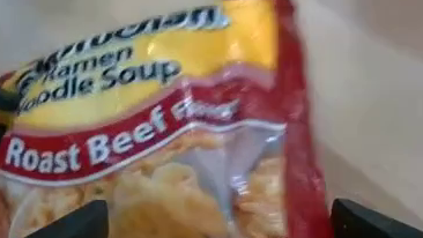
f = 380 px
Specify the displacement of the fingertips to the red-and-yellow Roast Beef packet near (161, 170), resolved along the gripper's left-right, up-down and forward-back axes. I need it in cm.
=> left 1.9 cm / up 1.4 cm / forward 0.4 cm
